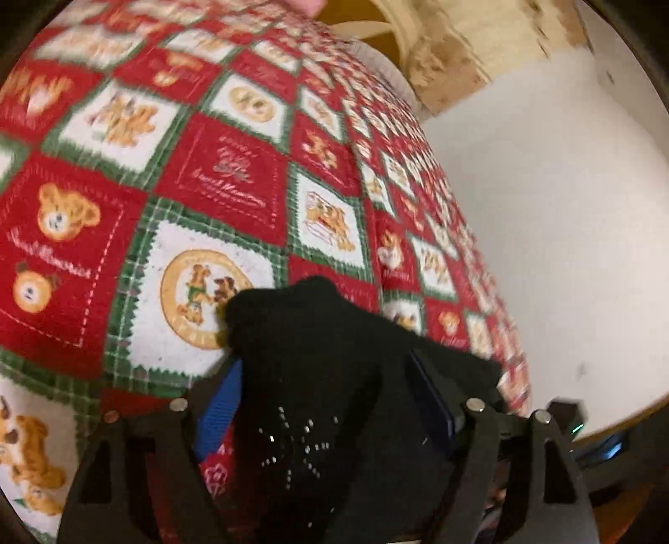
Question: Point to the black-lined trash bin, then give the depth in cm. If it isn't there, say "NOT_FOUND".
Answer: NOT_FOUND

Question: Locate the red patchwork bedspread and estimate the distance from the camera (cm). If it isn't there, say "NOT_FOUND".
Answer: (209, 168), 14 cm

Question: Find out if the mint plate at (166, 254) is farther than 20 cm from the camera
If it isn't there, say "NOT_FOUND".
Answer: NOT_FOUND

